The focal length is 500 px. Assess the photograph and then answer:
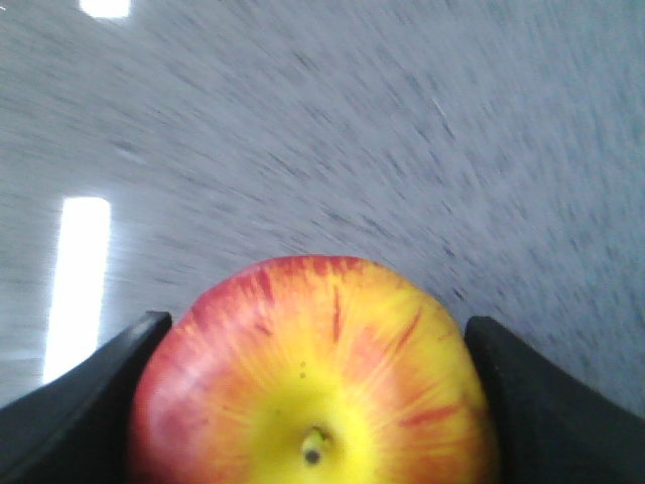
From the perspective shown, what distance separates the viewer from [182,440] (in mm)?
82

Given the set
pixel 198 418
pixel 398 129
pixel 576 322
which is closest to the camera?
pixel 198 418

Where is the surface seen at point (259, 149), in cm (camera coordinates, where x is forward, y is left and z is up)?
(21.4, 2.6, 3.3)

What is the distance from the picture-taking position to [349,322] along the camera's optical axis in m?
0.087

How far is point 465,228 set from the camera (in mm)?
203

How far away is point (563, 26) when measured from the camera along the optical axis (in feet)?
0.728

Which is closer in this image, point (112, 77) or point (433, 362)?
point (433, 362)

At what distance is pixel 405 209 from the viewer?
0.675 ft

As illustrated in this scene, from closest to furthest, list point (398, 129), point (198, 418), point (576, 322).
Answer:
point (198, 418), point (576, 322), point (398, 129)

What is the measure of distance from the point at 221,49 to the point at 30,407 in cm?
18.3

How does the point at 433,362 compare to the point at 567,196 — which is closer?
the point at 433,362

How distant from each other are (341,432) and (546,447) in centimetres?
3.1

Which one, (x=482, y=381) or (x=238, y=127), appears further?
(x=238, y=127)

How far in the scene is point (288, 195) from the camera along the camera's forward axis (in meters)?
0.209

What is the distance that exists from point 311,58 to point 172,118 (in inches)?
2.64

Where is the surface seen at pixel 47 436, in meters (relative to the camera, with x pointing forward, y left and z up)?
(0.068, 0.037, -0.029)

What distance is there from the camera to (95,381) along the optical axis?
3.30 inches

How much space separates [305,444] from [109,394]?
0.033 meters

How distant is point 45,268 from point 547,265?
7.99 inches

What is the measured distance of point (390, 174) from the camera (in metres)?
0.209

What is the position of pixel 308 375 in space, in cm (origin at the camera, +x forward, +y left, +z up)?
(8.4, 0.2, -2.5)

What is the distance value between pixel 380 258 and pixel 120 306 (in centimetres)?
10.7

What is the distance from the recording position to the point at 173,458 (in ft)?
0.267
